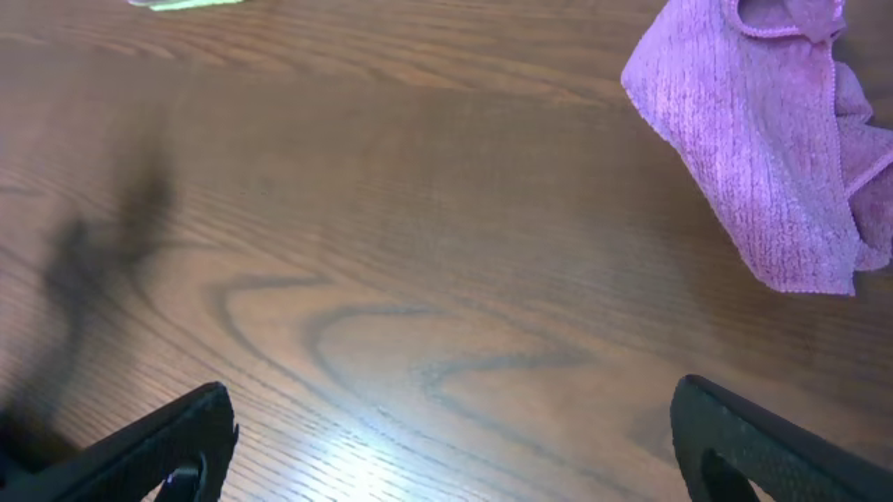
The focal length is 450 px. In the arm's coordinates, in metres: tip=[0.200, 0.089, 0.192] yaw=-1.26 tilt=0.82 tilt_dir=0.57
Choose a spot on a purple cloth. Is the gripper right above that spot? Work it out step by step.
Purple cloth: at (743, 92)
Going straight down, the gripper lands at: (529, 416)
Error right in the picture ≈ 0.132 m
Error up in the picture ≈ 0.168 m
Picture right, in the arm's axes = (cos(yaw), sin(yaw)) = (cos(-1.26), sin(-1.26)) = (0.306, -0.952)
Picture up, in the arm's axes = (-sin(yaw), cos(yaw)) = (0.952, 0.306)
Move = error right · picture right + error up · picture up = 0.132 · (0.306, -0.952) + 0.168 · (0.952, 0.306) = (0.200, -0.074) m
New position = tip + move = (0.200, 0.089) + (0.200, -0.074) = (0.400, 0.015) m
Distance to move = √(0.200² + (-0.074)²) = 0.213 m
Lined up (within 0.02 m)? 0.213 ≥ 0.02, so no
